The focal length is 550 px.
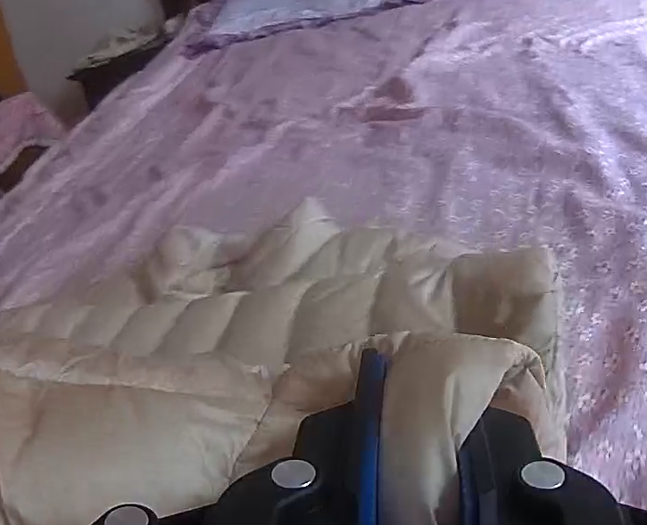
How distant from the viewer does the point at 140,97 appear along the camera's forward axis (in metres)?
1.21

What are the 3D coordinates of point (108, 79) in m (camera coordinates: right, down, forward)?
(-0.813, -0.653, 1.855)

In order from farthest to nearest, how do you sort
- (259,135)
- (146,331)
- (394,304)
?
(259,135) > (146,331) > (394,304)

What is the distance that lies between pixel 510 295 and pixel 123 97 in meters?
1.22

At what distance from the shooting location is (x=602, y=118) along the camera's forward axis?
53.9cm

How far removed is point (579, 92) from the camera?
2.018 ft

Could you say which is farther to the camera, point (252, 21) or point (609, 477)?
point (252, 21)

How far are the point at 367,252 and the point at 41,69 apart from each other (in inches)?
97.43

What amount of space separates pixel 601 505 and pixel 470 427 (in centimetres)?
2.9

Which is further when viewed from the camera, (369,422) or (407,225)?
(407,225)

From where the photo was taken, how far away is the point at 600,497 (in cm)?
6.8

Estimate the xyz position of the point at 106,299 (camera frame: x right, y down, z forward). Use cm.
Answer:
(-18.2, 3.2, 43.7)

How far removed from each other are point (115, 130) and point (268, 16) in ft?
2.17

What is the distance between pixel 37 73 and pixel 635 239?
2.64 m

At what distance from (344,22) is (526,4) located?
0.45 m

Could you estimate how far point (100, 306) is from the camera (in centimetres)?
41.4

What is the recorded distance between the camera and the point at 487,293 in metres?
0.28

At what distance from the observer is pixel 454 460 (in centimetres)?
8.6

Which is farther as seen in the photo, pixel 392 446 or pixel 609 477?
pixel 609 477

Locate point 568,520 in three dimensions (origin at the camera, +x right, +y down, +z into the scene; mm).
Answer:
(32, 36, 65)

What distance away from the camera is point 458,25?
3.242 feet

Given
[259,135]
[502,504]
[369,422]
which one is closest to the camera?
[502,504]

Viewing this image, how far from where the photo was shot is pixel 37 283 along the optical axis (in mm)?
577
